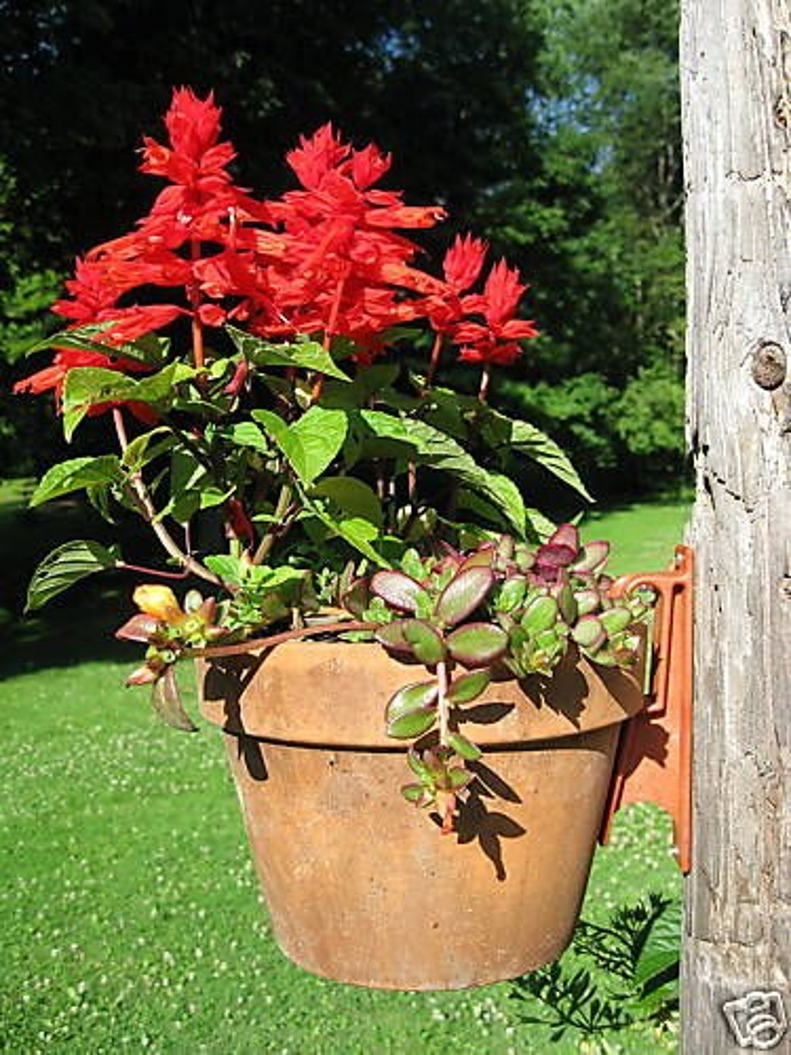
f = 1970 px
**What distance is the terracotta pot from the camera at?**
The terracotta pot sits about 87.0 centimeters away.

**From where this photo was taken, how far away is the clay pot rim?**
It's roughly 84.6 centimeters from the lens.

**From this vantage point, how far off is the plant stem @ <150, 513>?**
93.6 centimeters or so.

